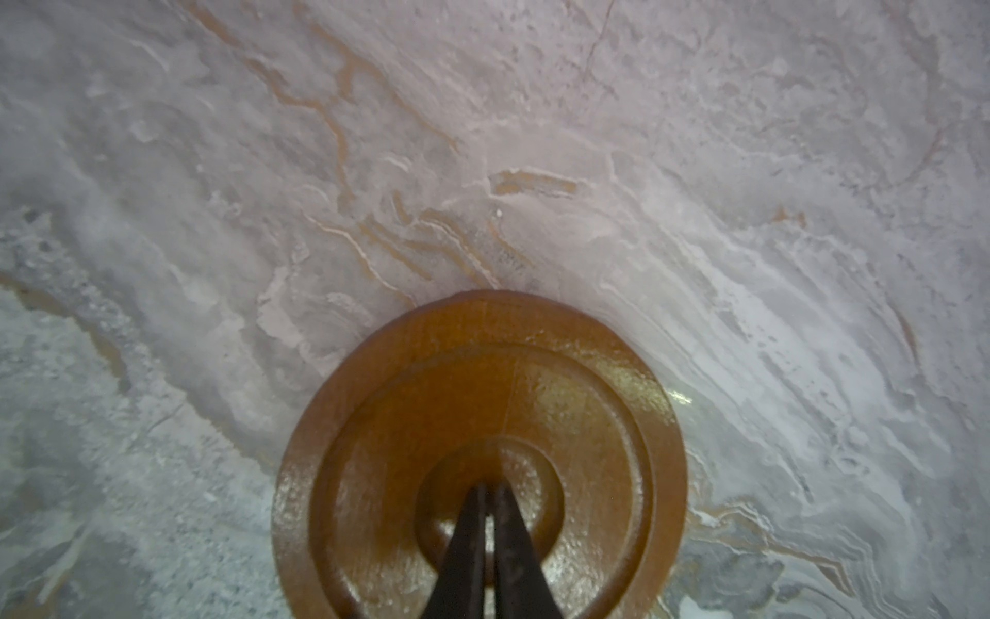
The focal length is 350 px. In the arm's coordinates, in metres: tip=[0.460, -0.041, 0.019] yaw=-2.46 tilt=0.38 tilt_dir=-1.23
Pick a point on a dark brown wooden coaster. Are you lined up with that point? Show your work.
Dark brown wooden coaster: at (482, 428)
Spot straight below the gripper: (484, 486)
Error right in the image: about -0.001 m
Error up in the image: about 0.020 m
Image right, in the arm's axes = (cos(yaw), sin(yaw)) = (cos(-2.46), sin(-2.46)) = (-0.777, -0.630)
Image up, in the arm's axes = (-sin(yaw), cos(yaw)) = (0.630, -0.777)
Move = error right * image right + error up * image up = -0.001 * (-0.777, -0.630) + 0.020 * (0.630, -0.777) = (0.013, -0.015) m
Goal = tip + move = (0.460, -0.041) + (0.013, -0.015) = (0.473, -0.056) m
Length of the move = sqrt(0.013^2 + (-0.015)^2) = 0.01985 m
Lined up (within 0.02 m)? 0.01985 < 0.02, so yes
